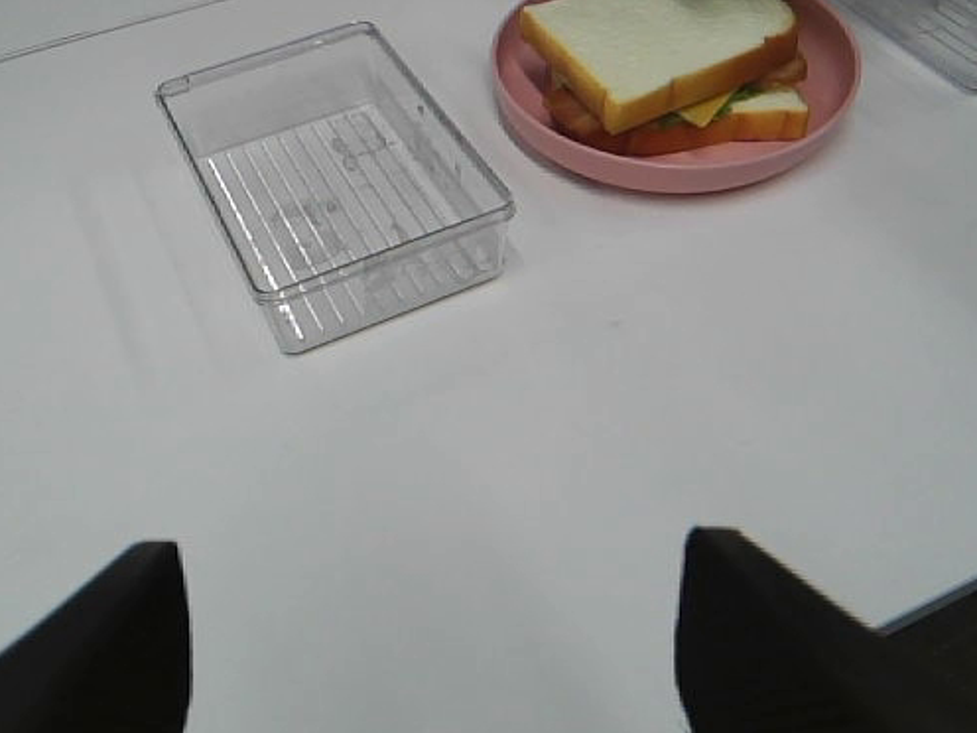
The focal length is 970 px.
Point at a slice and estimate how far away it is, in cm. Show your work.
Position in the image: (654, 44)
Edges: (560, 72), (788, 6)
Apparent size = √((788 − 560)² + (72 − 6)²) = 237 px
Actual size ≈ 13.3 cm
Depth = focal length × actual size ÷ apparent size = 970 × 13.3 ÷ 237 = 54.4 cm
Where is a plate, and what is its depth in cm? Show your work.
Position in the image: (826, 40)
Edges: (495, 75), (859, 75)
Apparent size = 859 − 495 = 364 px
Actual size ≈ 20.4 cm
Depth = focal length × actual size ÷ apparent size = 970 × 20.4 ÷ 364 = 54.4 cm
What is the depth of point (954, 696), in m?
0.08
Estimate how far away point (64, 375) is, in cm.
47.7
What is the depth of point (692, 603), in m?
0.11
